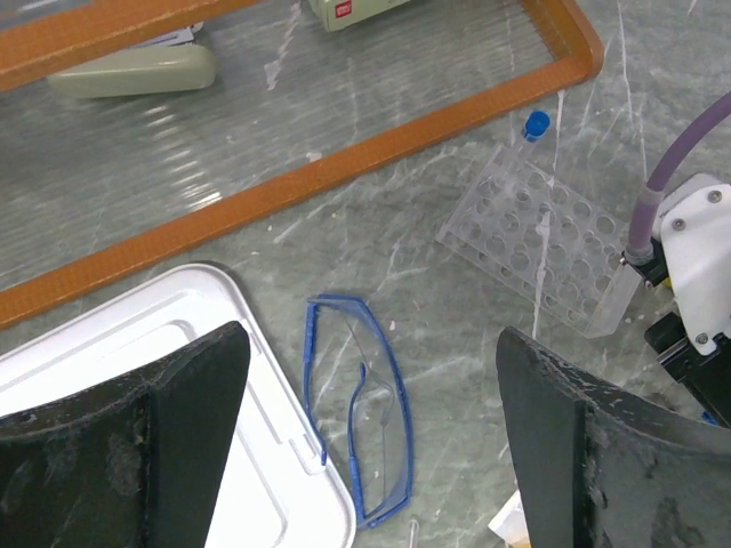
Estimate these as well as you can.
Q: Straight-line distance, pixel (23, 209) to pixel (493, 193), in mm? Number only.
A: 332
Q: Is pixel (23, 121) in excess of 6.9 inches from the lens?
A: yep
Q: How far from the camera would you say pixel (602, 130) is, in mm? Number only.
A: 384
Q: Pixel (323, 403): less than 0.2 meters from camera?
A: nope
